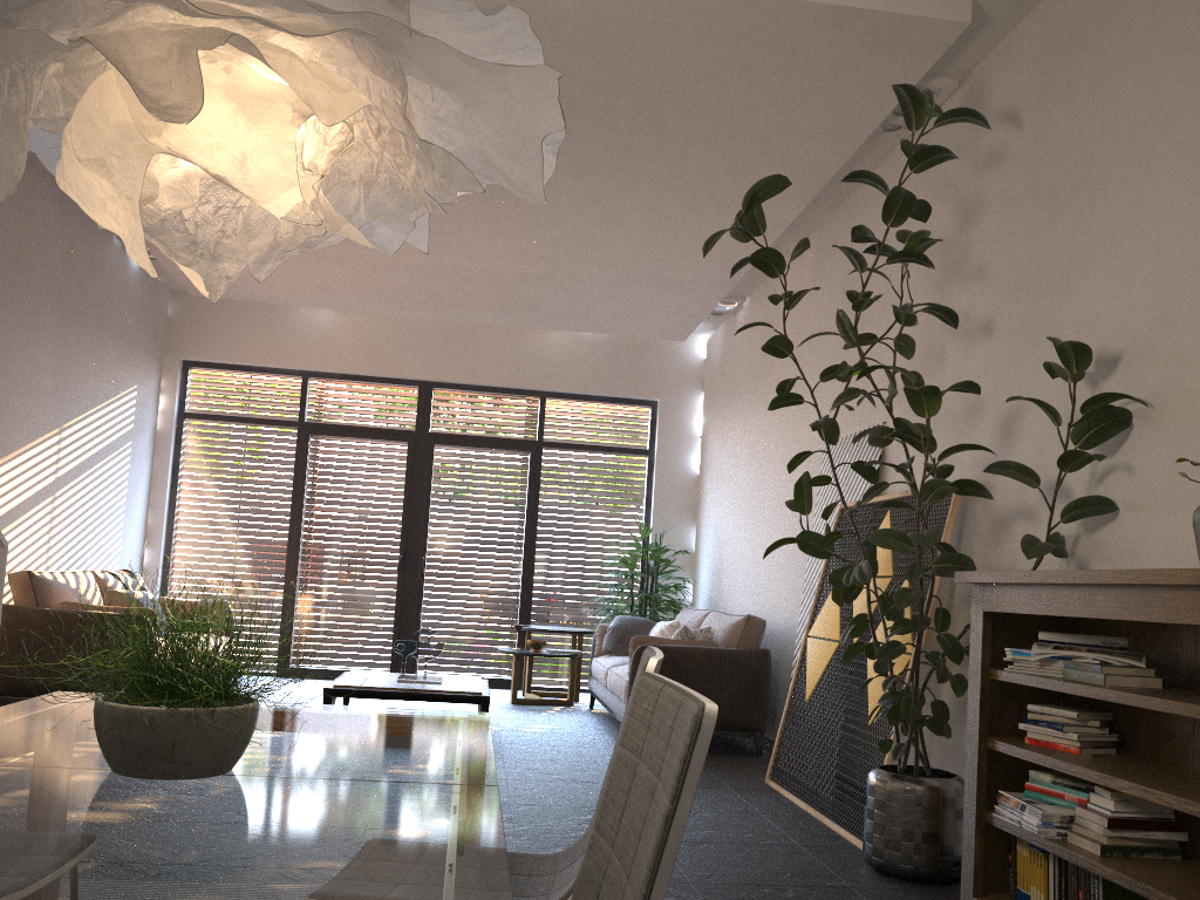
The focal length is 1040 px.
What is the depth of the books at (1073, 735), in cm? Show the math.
Edge pixels: (1018, 729), (1118, 737)
True size: about 32.4 cm
Size in pixels = sqrt((1118 - 1018)^2 + (737 - 729)^2) = 100 px
Distance from the camera = focal length * true size / size in pixels = 1040 * 32.4 / 100 = 337.0 cm
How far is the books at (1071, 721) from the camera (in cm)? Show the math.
Edge pixels: (1025, 716), (1110, 724)
True size: about 27.5 cm
Size in pixels = sqrt((1110 - 1025)^2 + (724 - 716)^2) = 85 px
Distance from the camera = focal length * true size / size in pixels = 1040 * 27.5 / 85 = 336.5 cm
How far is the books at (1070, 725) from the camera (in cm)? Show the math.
Edge pixels: (1019, 722), (1110, 729)
True size: about 29.8 cm
Size in pixels = sqrt((1110 - 1019)^2 + (729 - 722)^2) = 91 px
Distance from the camera = focal length * true size / size in pixels = 1040 * 29.8 / 91 = 340.6 cm
